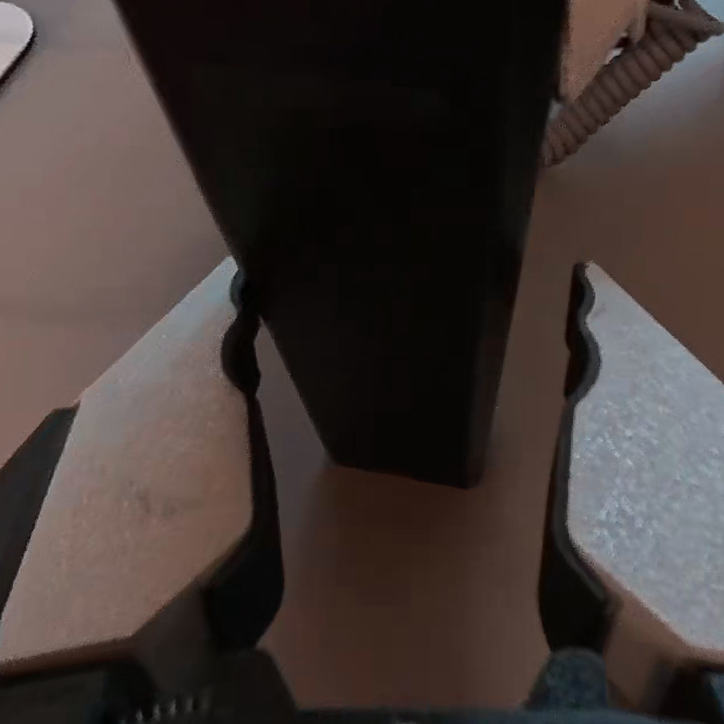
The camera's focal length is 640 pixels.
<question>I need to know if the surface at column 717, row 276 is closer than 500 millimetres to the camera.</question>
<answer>Yes.</answer>
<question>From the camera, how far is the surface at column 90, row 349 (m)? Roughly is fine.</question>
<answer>0.24 metres.</answer>
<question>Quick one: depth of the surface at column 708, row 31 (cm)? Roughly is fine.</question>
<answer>17 centimetres.</answer>
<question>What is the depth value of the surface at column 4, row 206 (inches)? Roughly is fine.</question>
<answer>11 inches.</answer>
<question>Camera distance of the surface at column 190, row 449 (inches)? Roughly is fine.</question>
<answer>3 inches.</answer>
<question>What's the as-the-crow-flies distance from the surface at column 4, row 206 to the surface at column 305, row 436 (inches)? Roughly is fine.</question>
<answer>7 inches.</answer>
